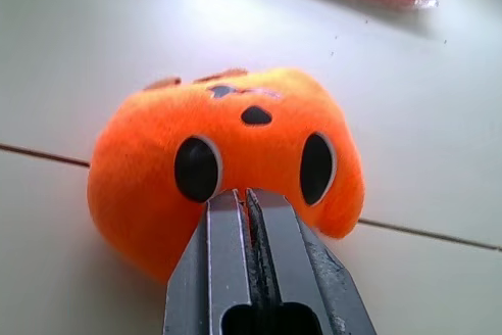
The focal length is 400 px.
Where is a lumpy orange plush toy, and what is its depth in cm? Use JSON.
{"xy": [181, 144], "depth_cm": 10.8}
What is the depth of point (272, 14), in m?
0.251
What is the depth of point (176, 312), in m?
0.063
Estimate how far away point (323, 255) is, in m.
0.071
